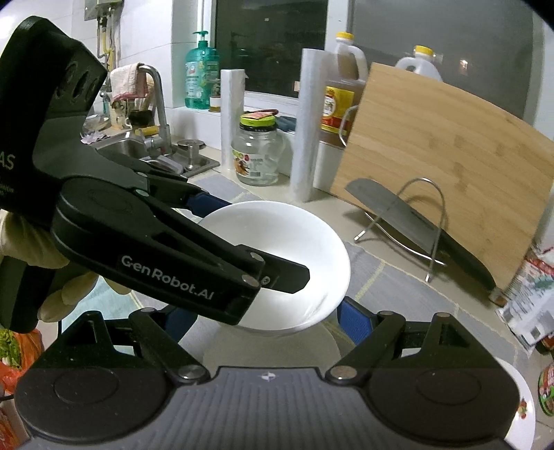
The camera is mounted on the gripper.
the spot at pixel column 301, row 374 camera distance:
5.5 cm
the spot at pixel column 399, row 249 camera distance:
40.8 cm
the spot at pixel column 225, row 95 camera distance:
50.9 cm
